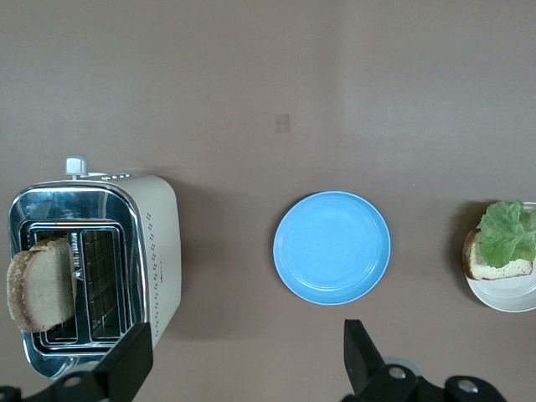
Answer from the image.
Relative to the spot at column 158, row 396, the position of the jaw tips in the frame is higher.
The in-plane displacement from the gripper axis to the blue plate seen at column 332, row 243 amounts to 4.5 in to the right and 1.5 in down.
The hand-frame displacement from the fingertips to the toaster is 6.4 in to the left, 1.1 in up and 8.1 in forward.
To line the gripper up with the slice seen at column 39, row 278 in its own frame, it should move 9.5 in to the left and 1.4 in down.
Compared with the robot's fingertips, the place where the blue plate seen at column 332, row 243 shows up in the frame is higher.
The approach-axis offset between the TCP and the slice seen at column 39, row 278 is 7.3 in.
